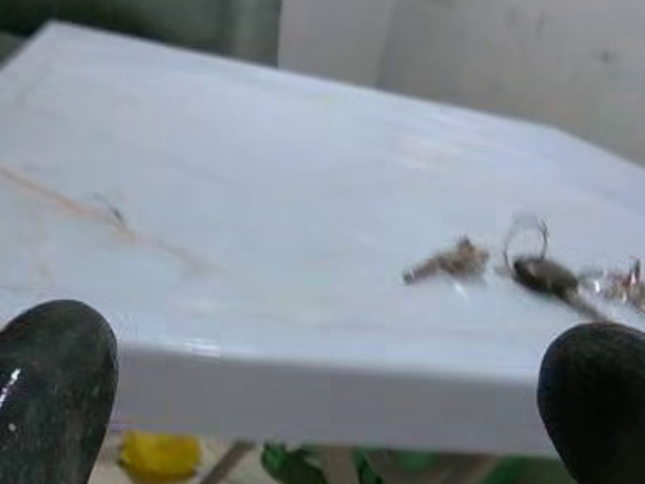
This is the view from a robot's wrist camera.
Does the spot at pixel <616, 61> fall at a range of less than 200 cm from the camera? Yes
i need the depth for the spot at pixel <590, 472>
Reply in plain English. I'd estimate 9.3 cm.
I need to know: is the spot at pixel <212, 326> nearer the camera than the spot at pixel <552, 254> is? Yes
Is the spot at pixel <504, 304> less than 20 cm out from the lens? No
